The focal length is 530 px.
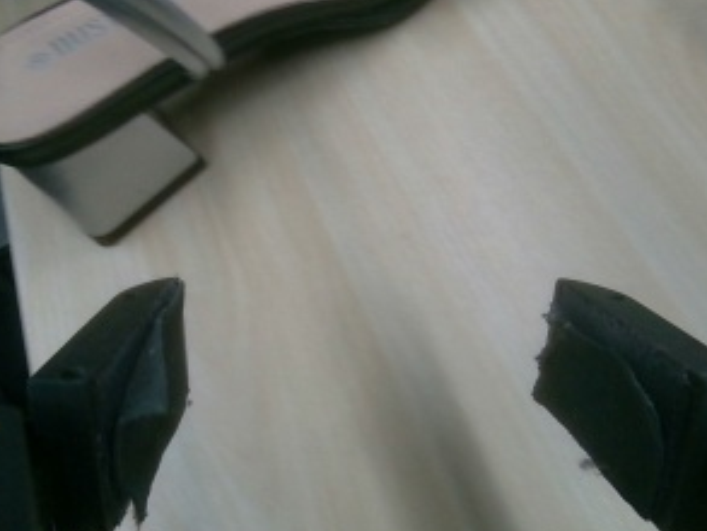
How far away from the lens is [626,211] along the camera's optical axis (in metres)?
0.162

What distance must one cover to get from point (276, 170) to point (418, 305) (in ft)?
0.223

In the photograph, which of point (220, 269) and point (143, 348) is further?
point (220, 269)

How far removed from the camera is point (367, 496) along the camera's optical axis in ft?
0.465

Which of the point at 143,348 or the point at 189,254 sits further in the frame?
the point at 189,254

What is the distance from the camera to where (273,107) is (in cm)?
18.9

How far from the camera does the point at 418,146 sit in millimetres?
177

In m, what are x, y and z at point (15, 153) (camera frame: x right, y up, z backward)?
(-0.093, 0.031, -0.137)

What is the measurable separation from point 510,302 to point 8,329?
284mm

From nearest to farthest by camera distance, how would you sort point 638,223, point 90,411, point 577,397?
point 90,411 → point 577,397 → point 638,223

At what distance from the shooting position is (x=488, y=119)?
0.178 m

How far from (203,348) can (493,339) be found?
0.087 metres

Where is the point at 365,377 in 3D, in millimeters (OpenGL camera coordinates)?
(3, -33, -153)

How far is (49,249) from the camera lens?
0.590 feet

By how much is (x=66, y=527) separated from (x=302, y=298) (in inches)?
4.12

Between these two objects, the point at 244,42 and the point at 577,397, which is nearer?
the point at 577,397

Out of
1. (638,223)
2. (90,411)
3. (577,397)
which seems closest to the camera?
(90,411)

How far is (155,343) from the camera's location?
7.8cm

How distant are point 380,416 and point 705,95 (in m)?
0.142

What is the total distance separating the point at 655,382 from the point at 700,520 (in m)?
0.019

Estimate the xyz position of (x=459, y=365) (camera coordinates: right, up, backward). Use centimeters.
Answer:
(3.0, -2.9, -15.1)

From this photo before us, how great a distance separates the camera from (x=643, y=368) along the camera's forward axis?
0.247 ft

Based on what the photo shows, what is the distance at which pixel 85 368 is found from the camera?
63 millimetres
